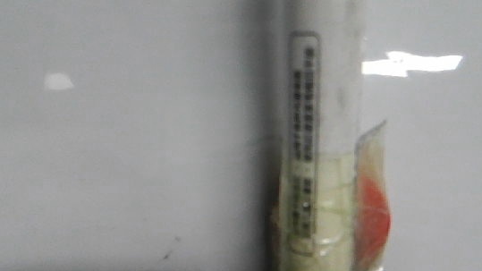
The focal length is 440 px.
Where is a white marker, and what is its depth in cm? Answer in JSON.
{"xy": [324, 17], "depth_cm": 7.9}
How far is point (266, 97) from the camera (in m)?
0.107
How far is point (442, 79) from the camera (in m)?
0.105
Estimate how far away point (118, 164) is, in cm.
11.1
